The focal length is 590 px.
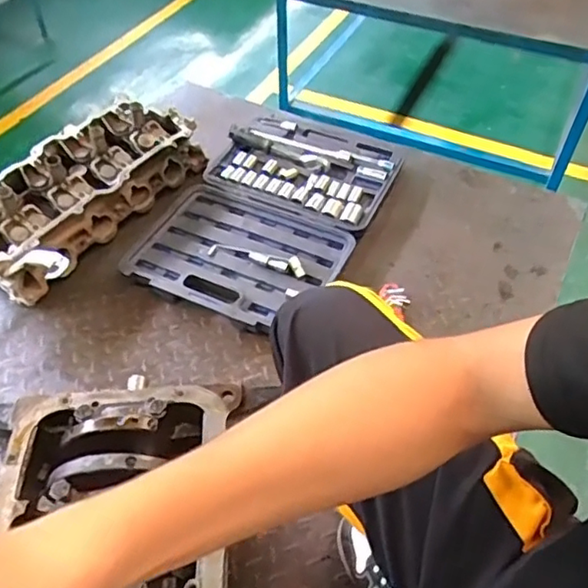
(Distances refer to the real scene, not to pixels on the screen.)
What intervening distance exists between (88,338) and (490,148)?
5.714 ft

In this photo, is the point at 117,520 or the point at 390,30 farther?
the point at 390,30

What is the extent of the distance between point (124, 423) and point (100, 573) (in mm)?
412

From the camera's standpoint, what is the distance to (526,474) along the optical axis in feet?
1.67

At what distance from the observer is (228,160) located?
4.134 feet

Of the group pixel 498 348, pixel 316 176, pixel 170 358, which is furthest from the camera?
pixel 316 176

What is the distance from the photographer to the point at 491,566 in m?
0.50

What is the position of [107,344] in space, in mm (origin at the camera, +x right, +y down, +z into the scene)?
(-321, 86, 1025)

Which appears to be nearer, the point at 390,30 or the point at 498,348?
the point at 498,348

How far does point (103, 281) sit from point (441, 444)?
0.89m

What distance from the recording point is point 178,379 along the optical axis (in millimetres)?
984

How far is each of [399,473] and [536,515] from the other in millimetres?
250

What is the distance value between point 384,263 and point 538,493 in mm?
628

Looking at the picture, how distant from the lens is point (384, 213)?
1.15 meters

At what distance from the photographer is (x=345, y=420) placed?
0.979 feet

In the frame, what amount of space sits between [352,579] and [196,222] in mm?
701

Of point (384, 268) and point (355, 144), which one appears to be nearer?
point (384, 268)

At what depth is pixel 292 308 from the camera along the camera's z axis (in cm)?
56.2

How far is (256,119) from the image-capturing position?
1362 millimetres

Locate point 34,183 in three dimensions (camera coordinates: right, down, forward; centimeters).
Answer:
(-49.1, -20.9, 112.0)

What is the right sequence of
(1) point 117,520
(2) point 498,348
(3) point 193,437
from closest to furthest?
(1) point 117,520 → (2) point 498,348 → (3) point 193,437

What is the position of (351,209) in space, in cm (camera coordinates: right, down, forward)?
(11.3, -16.7, 114.6)

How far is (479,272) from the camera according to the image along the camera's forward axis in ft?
3.53
